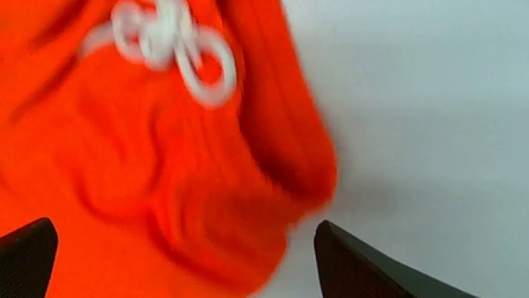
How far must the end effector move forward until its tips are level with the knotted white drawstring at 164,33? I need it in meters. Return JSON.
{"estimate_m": 0.147}
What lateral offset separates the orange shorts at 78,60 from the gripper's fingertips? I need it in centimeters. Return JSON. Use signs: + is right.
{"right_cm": -7.4}
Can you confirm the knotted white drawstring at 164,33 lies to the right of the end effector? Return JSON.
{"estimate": false}
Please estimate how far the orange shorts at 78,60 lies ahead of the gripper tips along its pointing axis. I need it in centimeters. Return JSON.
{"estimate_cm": 15.7}
